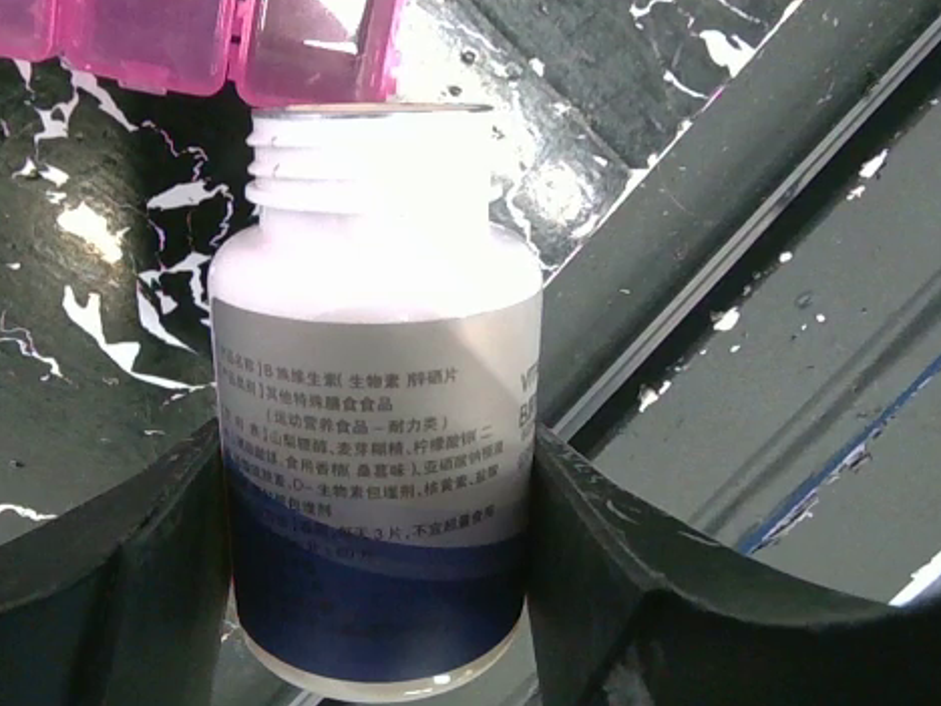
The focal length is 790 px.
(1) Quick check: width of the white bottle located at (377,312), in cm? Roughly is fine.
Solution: Approximately 5 centimetres.
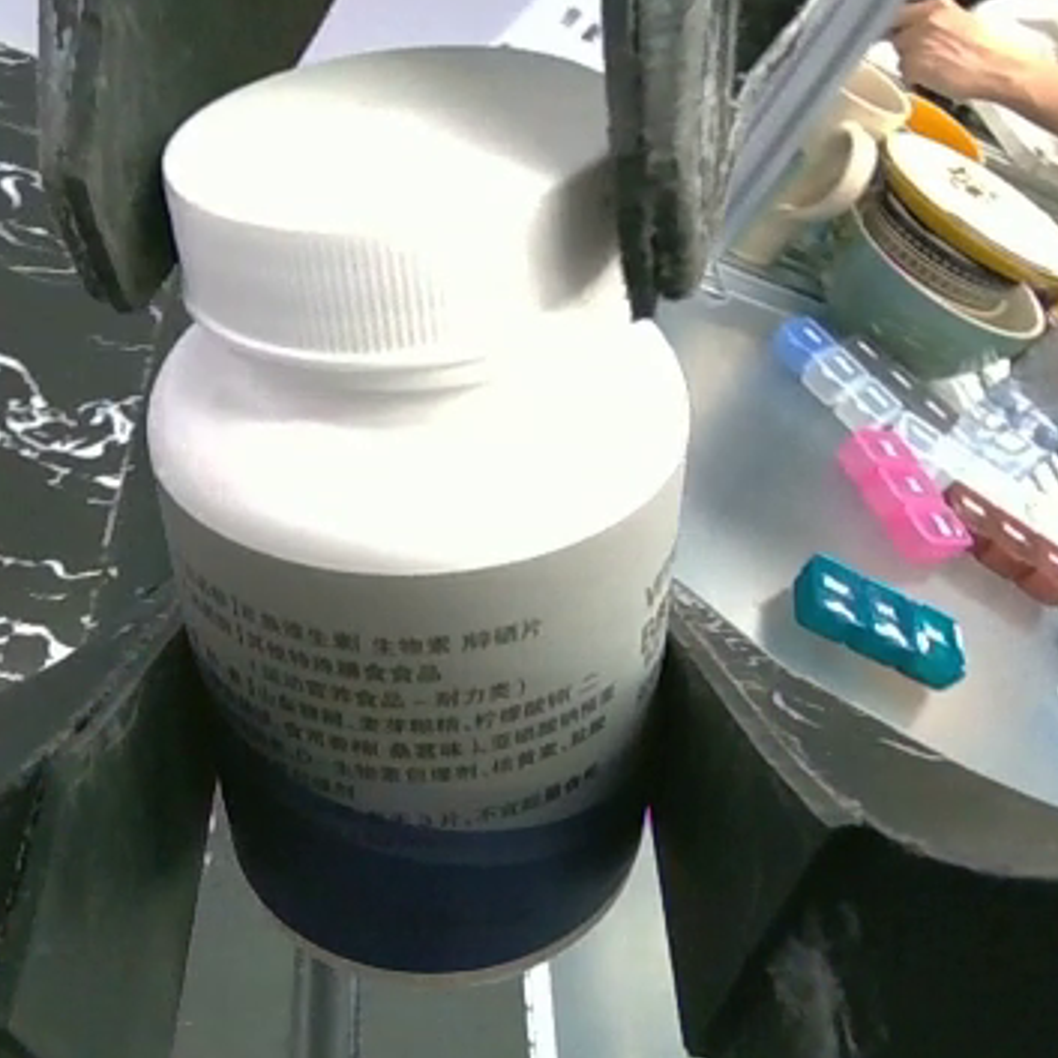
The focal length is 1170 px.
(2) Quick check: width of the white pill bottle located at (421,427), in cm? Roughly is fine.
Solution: Approximately 5 centimetres.
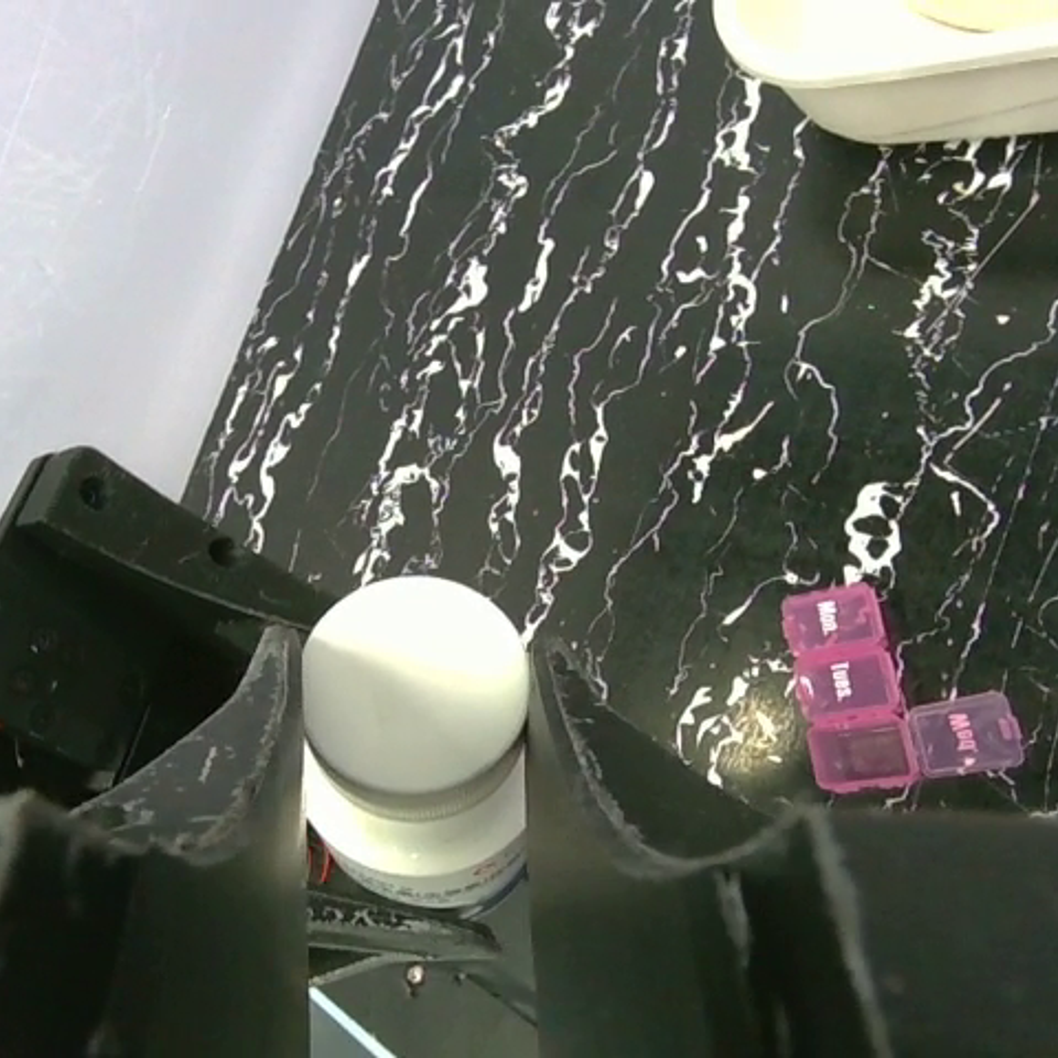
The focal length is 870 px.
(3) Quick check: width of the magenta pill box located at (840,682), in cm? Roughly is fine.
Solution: Approximately 4 centimetres.
